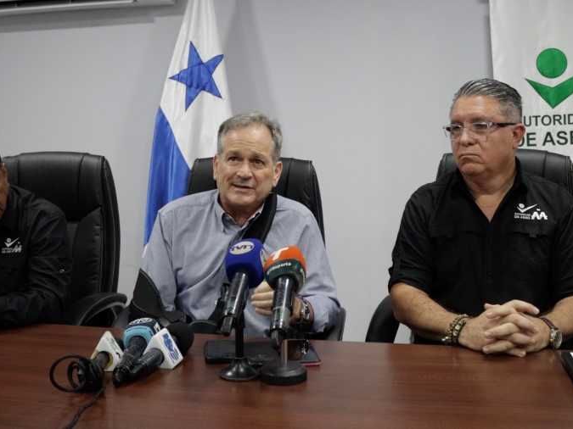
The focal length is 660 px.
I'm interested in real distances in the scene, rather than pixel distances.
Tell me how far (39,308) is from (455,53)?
229 cm

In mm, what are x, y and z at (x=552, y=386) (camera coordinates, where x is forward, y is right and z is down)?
(1408, 569, 368)

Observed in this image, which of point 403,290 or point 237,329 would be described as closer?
point 237,329

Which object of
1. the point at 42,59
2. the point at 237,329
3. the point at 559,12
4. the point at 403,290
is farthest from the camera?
the point at 42,59

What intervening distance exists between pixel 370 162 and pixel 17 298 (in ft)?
6.42

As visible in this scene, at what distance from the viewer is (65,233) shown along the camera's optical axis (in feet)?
7.83

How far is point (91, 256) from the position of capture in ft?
8.50

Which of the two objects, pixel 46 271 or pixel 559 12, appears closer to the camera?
pixel 46 271

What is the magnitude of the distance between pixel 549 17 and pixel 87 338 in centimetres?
252

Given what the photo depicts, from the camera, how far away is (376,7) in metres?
3.32

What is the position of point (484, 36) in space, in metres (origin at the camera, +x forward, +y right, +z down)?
(3.22, 0.97, -0.87)

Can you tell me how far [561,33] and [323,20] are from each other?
115 cm

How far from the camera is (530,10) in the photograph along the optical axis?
3078 millimetres

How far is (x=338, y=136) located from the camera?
134 inches

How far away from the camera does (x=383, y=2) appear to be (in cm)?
331

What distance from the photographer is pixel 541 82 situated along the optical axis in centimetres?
311

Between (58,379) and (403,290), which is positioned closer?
(58,379)

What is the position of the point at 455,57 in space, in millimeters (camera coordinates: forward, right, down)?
(3255, 837, -781)

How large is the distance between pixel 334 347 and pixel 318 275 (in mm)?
487

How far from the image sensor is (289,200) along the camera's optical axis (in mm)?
2314

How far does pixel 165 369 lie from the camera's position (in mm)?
1536

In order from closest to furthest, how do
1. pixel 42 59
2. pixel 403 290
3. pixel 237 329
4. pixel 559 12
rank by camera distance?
pixel 237 329 < pixel 403 290 < pixel 559 12 < pixel 42 59

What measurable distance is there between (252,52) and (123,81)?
742 millimetres
